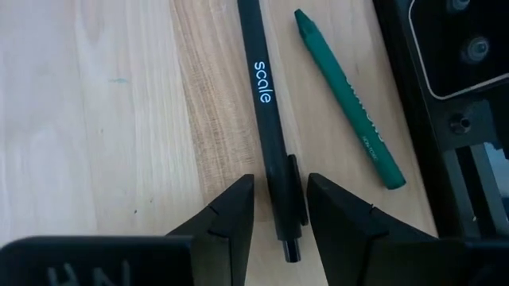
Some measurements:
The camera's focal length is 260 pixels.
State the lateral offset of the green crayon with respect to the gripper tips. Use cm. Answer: Right: 3.0 centimetres.
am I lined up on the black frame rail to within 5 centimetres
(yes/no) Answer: No.
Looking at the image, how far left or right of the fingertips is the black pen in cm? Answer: Left: 0.6 centimetres.
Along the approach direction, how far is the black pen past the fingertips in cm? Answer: 1.0 centimetres.
